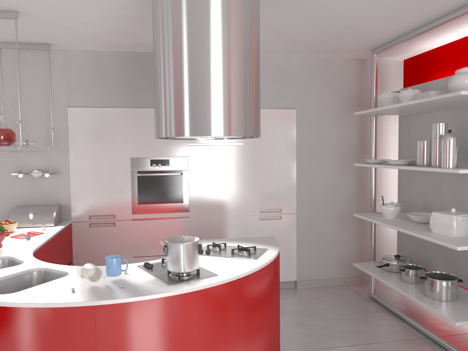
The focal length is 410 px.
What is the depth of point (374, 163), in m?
3.924
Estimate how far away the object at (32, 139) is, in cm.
377.0
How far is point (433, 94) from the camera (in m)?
3.229
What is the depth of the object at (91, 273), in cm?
213.7
